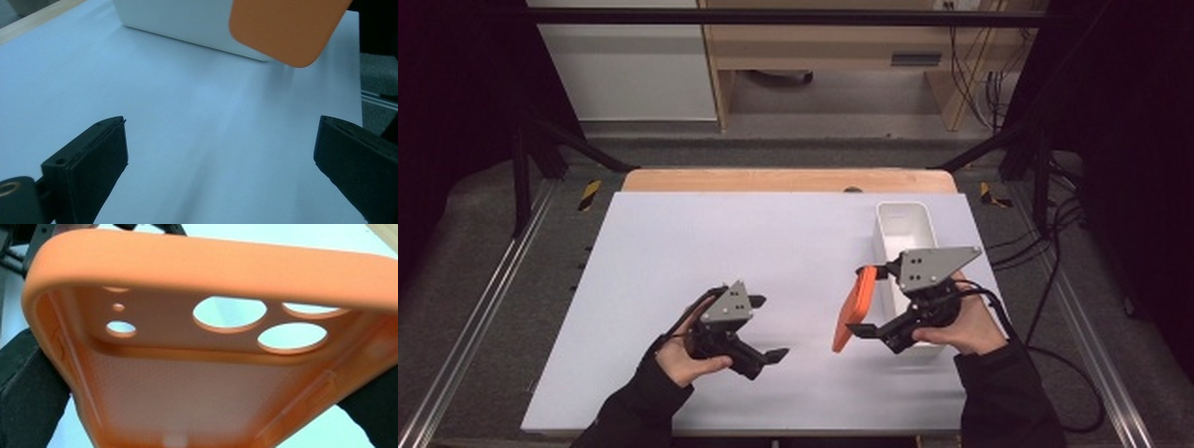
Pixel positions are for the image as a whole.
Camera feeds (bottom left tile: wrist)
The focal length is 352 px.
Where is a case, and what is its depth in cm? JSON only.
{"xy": [216, 366], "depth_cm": 8.6}
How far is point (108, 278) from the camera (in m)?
0.052
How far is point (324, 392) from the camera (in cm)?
8.9
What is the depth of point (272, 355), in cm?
8.4
